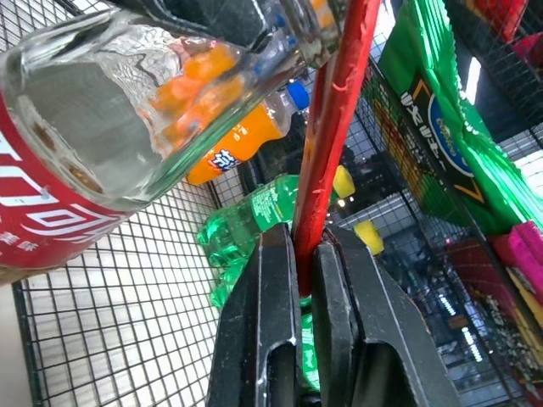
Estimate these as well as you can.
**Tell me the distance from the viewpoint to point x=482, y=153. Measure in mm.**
Looks like 156 millimetres.

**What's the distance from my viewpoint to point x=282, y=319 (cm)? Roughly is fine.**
Depth: 6 centimetres.

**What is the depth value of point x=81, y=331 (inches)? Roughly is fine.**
I'd say 7 inches.

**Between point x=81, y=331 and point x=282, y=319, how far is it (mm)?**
154 millimetres

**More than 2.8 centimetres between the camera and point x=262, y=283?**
yes

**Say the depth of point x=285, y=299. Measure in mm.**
Around 65 millimetres.

